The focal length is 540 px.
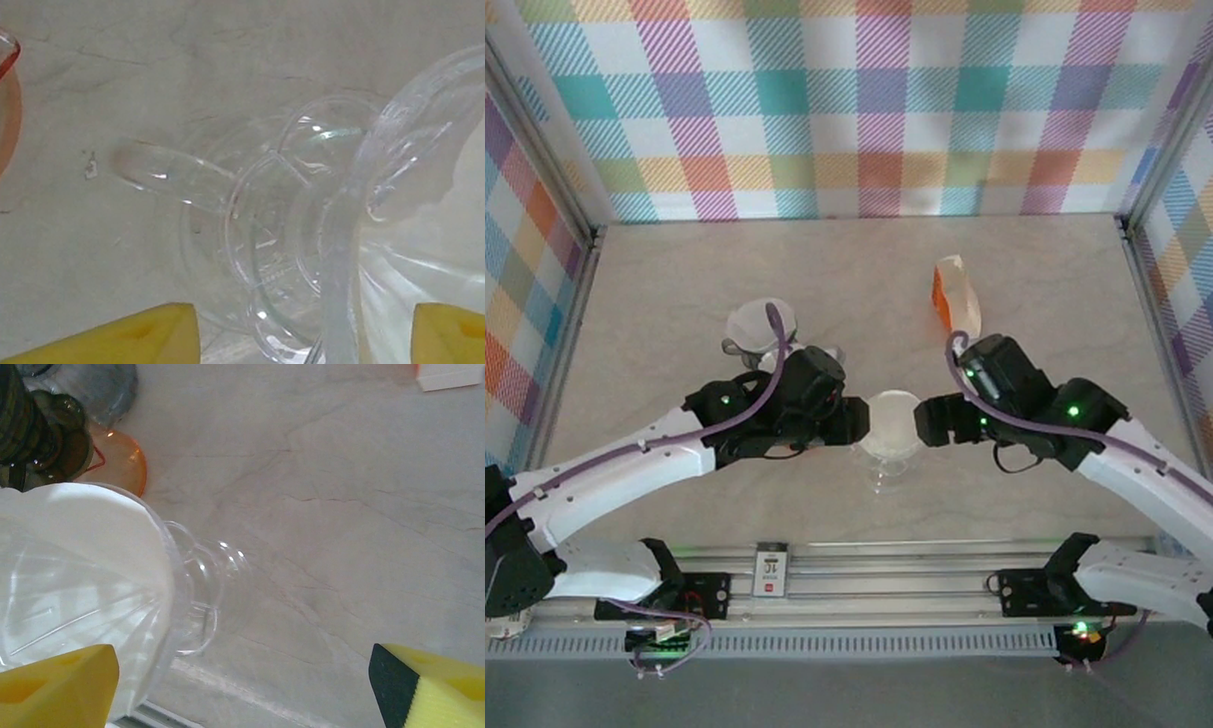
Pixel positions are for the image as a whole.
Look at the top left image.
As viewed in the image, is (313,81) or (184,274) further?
(313,81)

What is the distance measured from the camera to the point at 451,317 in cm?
8.1

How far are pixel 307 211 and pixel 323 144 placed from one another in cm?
3.7

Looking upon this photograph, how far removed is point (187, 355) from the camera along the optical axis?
90 millimetres

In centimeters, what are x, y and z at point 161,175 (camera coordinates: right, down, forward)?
(-3.8, -0.4, 26.2)

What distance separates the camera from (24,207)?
0.798 feet

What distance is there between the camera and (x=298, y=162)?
0.940ft

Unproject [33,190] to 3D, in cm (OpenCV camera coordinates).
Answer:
(-8.9, 0.3, 24.4)

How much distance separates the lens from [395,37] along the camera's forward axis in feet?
1.004

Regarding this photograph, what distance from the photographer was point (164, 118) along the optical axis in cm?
26.2

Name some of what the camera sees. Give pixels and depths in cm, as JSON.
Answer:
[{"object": "dripper", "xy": [283, 236], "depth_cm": 28.5}]

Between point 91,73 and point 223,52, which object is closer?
point 91,73

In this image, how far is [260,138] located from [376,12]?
0.345ft

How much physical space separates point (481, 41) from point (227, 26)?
17.3 centimetres

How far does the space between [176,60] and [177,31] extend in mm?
14

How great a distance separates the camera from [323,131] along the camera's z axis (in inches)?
11.46

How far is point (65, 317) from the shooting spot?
25.0 centimetres

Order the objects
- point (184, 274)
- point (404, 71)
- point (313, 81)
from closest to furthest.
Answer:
point (184, 274), point (313, 81), point (404, 71)
